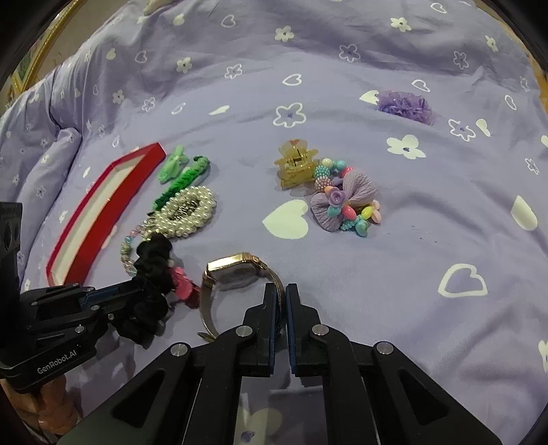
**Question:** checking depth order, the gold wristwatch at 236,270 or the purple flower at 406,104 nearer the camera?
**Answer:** the gold wristwatch

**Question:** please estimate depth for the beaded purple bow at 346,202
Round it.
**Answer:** 0.14 m

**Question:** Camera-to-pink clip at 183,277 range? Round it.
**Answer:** 0.14 m

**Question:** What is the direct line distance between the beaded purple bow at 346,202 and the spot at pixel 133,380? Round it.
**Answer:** 0.15 m

